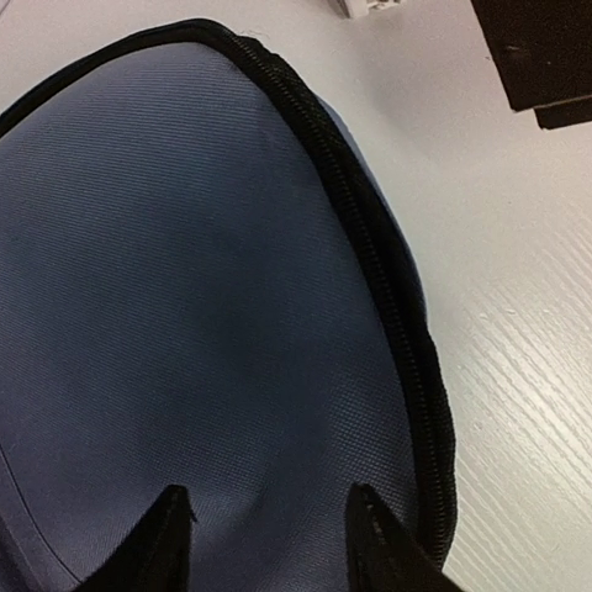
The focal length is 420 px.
### Considering only vertical motion in the image, which direction moves the gripper toward the dark zipper at (374, 234)? Return JSON.
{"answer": "up"}

### Along the horizontal axis, is the end effector right of the dark zipper at (374, 234)? Return JSON.
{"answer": false}

### To get to the bag at (165, 375) in this view, which way must the dark zipper at (374, 234) slide, left or right? Return JSON.
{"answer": "left"}

### Moving the dark zipper at (374, 234) toward the bag at (165, 375): up or down, as seen in the picture? Return JSON.
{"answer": "down"}

### Will moving the gripper forward by 10 cm undershoot the bag at (165, 375) at the fingertips? Return JSON.
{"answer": false}

